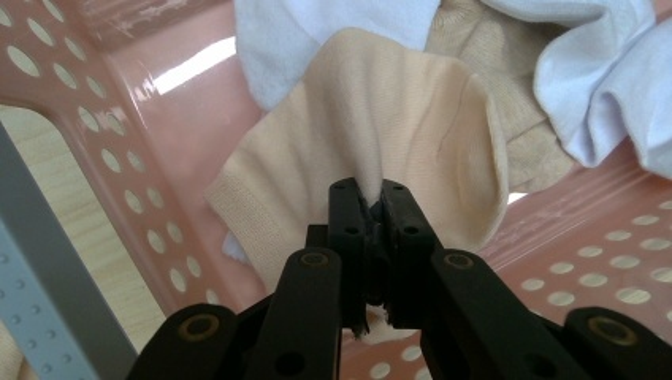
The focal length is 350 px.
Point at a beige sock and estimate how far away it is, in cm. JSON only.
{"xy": [381, 117], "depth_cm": 11.3}
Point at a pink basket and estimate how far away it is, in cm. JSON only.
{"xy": [122, 67], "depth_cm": 14.5}
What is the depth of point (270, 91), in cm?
13.1
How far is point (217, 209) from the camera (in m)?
0.141
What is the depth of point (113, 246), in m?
0.150
